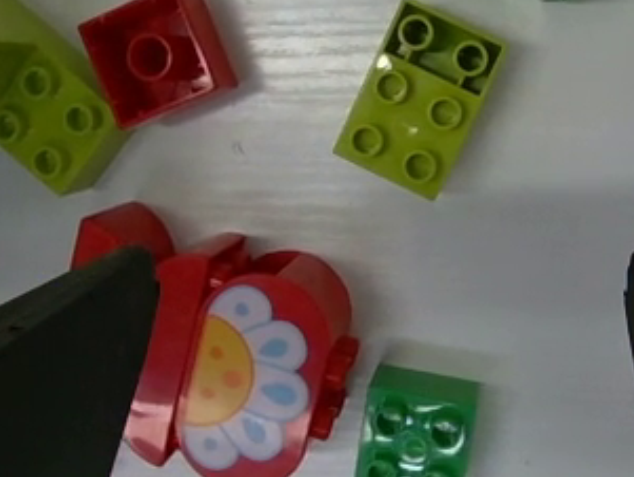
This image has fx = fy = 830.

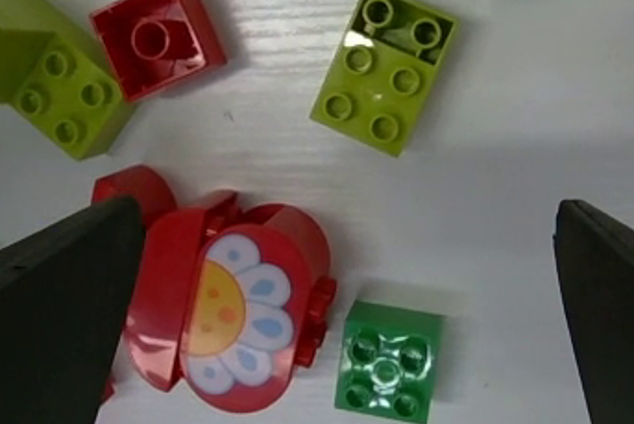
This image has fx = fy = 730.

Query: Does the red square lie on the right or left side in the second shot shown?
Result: left
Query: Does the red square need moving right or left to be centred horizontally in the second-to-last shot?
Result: right
